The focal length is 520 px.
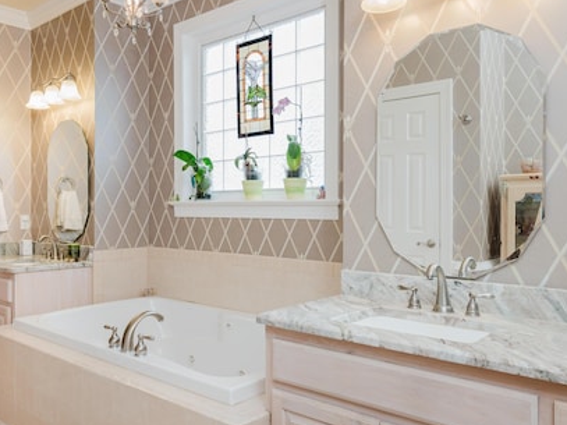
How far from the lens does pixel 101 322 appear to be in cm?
321

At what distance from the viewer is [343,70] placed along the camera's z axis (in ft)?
8.53

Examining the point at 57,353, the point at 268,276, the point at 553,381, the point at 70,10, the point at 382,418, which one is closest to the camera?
the point at 553,381

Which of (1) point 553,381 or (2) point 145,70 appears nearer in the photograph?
(1) point 553,381

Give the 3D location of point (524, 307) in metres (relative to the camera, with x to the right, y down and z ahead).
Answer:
(0.84, 0.33, 1.88)

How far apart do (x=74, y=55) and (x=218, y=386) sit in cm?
280

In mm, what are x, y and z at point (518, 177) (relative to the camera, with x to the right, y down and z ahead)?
(832, -123, 1921)

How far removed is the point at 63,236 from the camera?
3.74 m

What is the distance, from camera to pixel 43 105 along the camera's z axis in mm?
3717

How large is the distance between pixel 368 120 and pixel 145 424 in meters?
1.56

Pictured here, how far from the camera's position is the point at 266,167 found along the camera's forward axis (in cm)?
321

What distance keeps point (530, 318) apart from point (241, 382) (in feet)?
3.44

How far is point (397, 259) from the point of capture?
2193mm

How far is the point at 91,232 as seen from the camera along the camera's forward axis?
352 cm

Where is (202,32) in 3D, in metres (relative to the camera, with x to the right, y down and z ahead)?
(-0.55, -1.22, 3.48)

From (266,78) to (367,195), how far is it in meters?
1.27

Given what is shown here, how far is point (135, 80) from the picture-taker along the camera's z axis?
3.74 m

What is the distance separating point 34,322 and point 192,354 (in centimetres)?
95

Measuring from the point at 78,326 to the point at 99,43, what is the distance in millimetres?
1907

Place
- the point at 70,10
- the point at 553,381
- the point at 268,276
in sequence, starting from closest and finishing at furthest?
the point at 553,381
the point at 268,276
the point at 70,10

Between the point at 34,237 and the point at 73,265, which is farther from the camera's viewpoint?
the point at 34,237

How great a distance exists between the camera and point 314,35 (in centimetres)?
300

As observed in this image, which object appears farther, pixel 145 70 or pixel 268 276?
pixel 145 70
